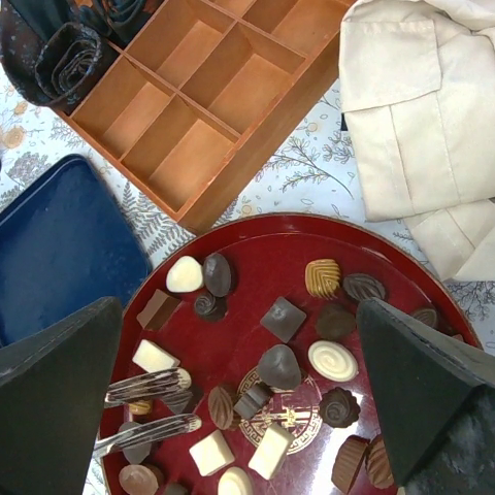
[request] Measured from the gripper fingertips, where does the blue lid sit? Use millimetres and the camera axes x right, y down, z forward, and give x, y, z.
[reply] (-190, -13, 310)
